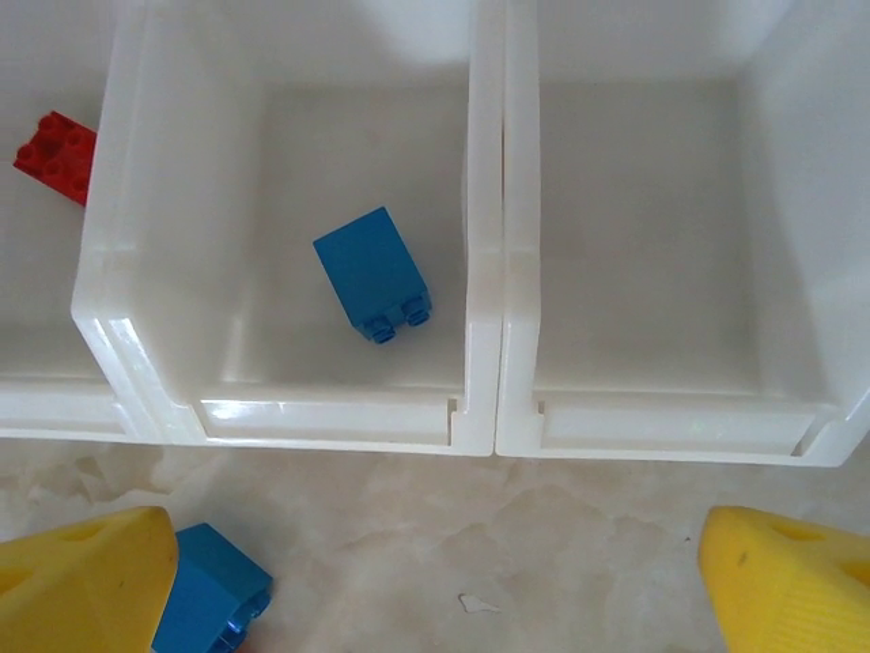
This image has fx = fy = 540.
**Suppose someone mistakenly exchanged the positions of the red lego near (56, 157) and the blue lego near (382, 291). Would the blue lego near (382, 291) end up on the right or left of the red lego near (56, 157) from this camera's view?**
left

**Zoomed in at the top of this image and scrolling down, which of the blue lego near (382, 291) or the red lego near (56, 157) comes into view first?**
the red lego

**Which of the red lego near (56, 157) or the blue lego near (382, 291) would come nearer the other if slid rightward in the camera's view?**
the red lego

